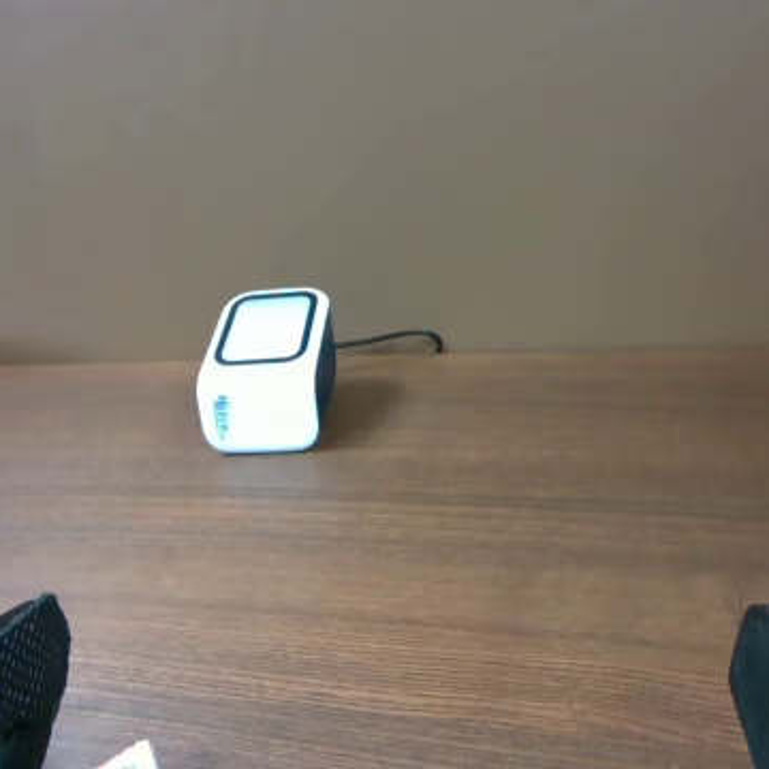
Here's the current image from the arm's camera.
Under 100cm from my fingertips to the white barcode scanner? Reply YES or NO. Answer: YES.
